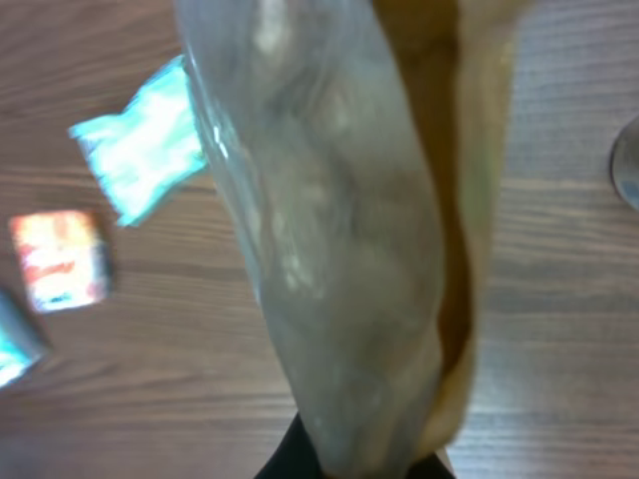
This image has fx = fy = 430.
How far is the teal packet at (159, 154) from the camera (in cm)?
27.9
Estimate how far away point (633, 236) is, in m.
0.28
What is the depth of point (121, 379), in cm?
36.5
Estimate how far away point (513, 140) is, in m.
0.28
